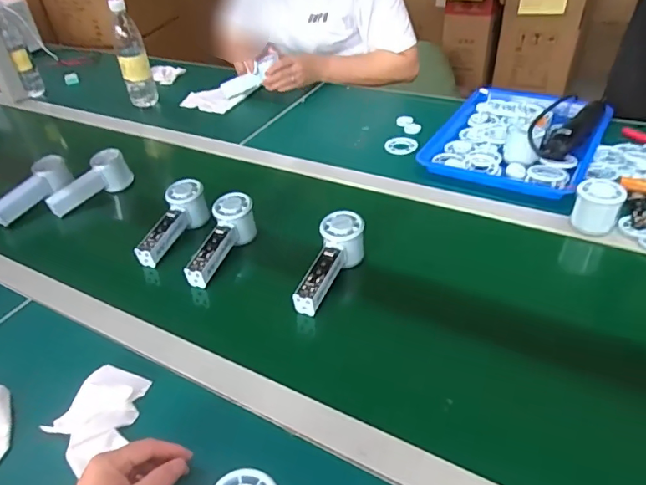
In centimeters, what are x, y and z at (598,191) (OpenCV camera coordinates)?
(36.8, -6.7, 69.5)

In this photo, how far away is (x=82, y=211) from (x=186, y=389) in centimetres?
51.4

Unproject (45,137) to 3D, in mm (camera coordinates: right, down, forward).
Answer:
(-784, -296, 1402)

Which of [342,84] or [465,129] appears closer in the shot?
[465,129]

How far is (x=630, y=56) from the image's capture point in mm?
1003

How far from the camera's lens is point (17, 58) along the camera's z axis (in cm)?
125.9

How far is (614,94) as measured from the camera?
1.04m

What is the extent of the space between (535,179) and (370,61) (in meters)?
0.55

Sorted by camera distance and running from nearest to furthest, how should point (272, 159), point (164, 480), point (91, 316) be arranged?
1. point (164, 480)
2. point (272, 159)
3. point (91, 316)

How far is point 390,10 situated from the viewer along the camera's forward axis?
1.17 meters

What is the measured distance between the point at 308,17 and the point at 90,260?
0.75m

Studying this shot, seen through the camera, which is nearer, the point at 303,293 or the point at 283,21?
the point at 303,293

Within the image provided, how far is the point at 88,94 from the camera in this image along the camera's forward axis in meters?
1.37

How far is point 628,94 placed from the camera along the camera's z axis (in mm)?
1018

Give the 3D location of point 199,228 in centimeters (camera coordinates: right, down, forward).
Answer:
(-19.4, -2.1, 78.2)

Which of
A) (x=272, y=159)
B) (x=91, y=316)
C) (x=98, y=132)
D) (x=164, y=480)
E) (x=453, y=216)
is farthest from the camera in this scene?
(x=98, y=132)

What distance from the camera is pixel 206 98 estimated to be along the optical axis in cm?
119.9

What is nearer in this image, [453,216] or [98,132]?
[453,216]

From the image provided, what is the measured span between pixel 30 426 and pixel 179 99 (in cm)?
87.8

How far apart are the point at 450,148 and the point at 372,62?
1.306ft

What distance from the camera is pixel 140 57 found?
115.2 centimetres

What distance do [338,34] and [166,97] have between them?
0.44m

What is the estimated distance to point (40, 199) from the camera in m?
0.87
